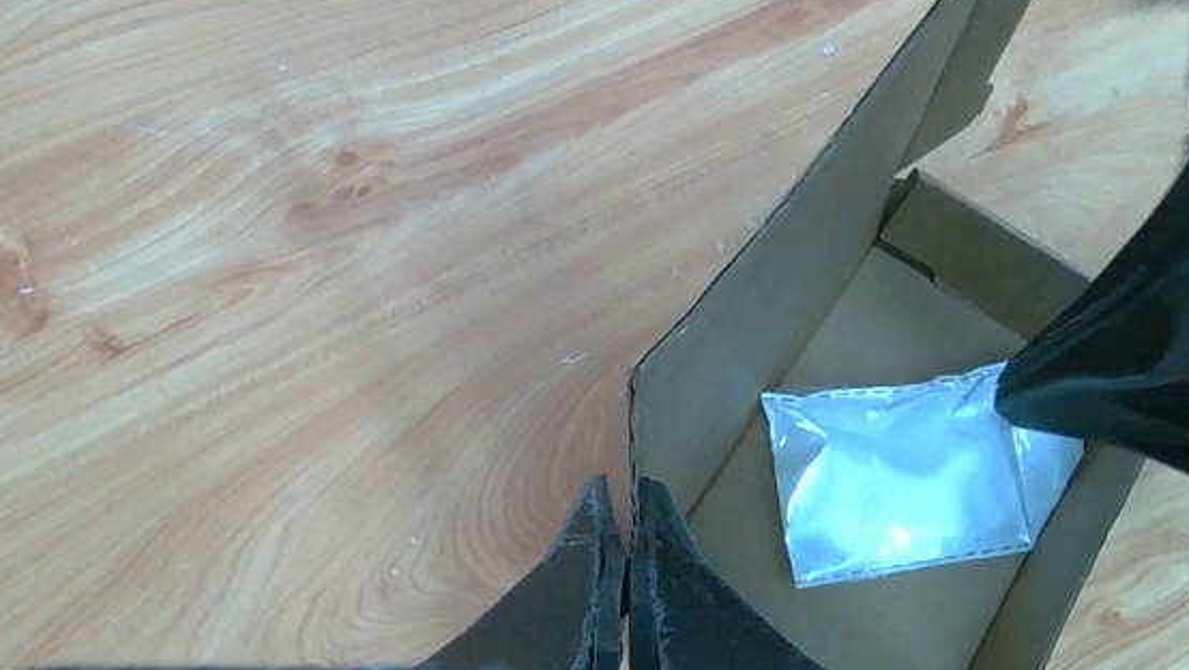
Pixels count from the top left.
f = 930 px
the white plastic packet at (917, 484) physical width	5 cm
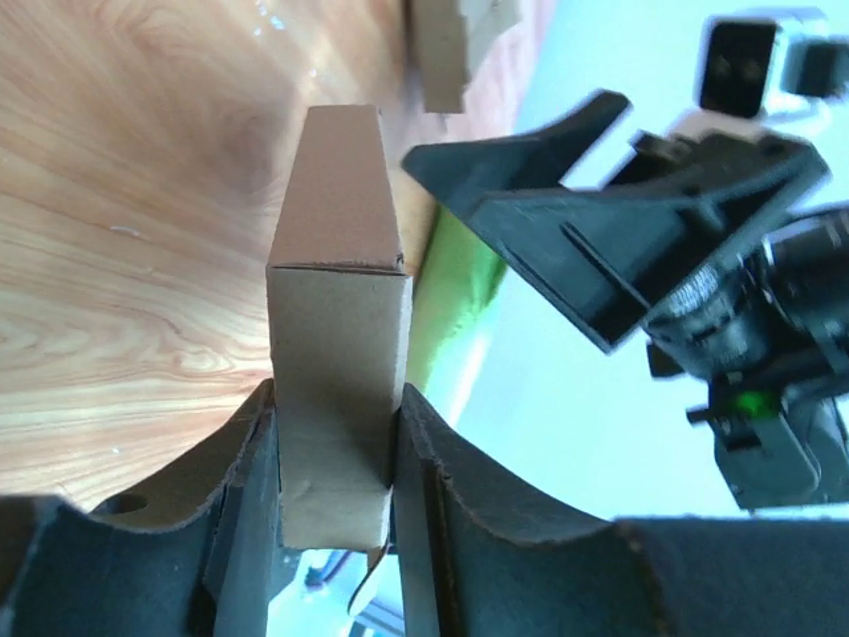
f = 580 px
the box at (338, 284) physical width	3 cm
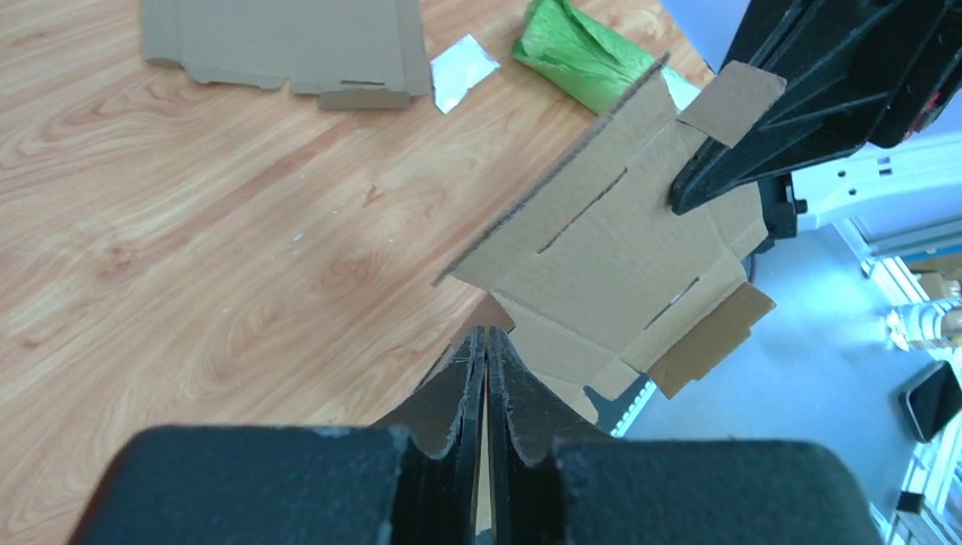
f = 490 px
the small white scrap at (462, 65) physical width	4 cm
